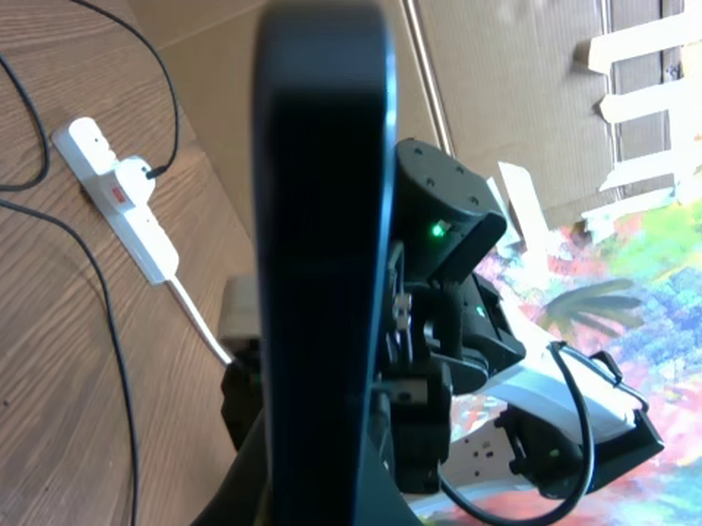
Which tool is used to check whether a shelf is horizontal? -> A spirit level
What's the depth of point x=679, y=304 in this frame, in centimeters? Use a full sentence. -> Point x=679, y=304 has a depth from the camera of 116 cm.
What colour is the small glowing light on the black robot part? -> The small glowing light is green.
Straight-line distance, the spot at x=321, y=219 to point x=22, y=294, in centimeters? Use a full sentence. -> The straight-line distance between the spot at x=321, y=219 and point x=22, y=294 is 43 cm.
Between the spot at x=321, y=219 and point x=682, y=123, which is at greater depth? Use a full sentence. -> Looking at the spot at x=321, y=219 and point x=682, y=123, the one further back is point x=682, y=123.
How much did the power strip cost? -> The photo can't show what the power strip cost, so I can't tell.
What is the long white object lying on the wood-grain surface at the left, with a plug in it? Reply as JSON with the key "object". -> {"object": "power strip"}
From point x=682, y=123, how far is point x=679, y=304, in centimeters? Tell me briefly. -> Straight-line distance, point x=682, y=123 to point x=679, y=304: 45 cm.
